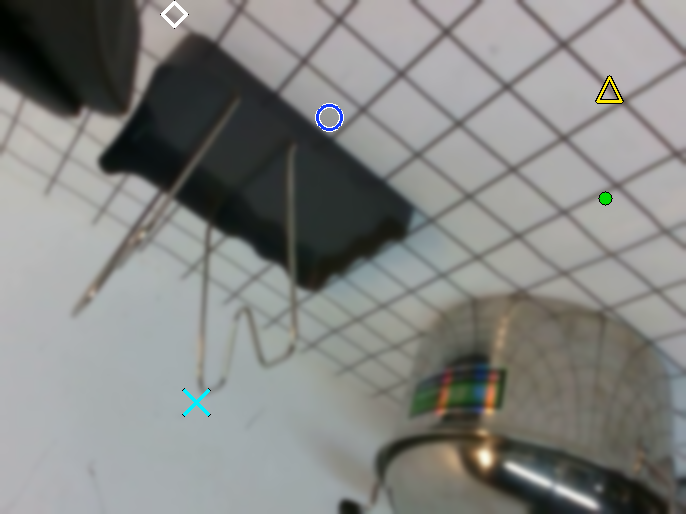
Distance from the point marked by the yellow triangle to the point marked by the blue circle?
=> 17.5 centimeters
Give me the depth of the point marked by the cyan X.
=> 61.5 centimeters
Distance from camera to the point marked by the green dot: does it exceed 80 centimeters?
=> nope
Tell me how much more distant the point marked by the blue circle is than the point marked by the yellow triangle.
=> 7.6 centimeters
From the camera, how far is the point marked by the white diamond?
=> 41.9 centimeters
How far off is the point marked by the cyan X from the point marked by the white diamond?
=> 35.7 centimeters
